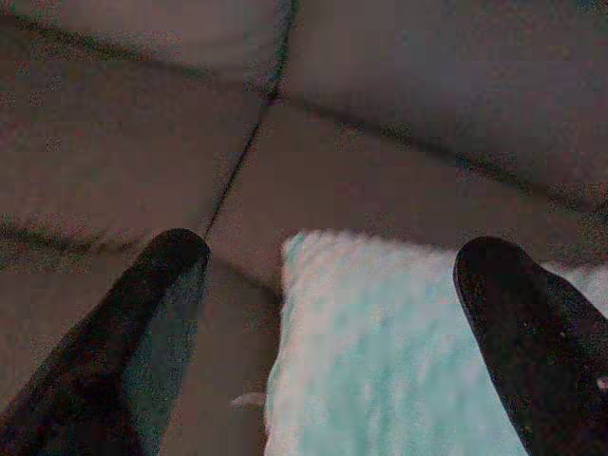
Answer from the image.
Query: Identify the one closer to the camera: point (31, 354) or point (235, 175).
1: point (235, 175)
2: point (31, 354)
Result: 2: point (31, 354)
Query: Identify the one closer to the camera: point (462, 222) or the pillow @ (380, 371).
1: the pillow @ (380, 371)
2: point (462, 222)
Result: 1: the pillow @ (380, 371)
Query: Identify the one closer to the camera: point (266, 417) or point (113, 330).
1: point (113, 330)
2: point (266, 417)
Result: 1: point (113, 330)
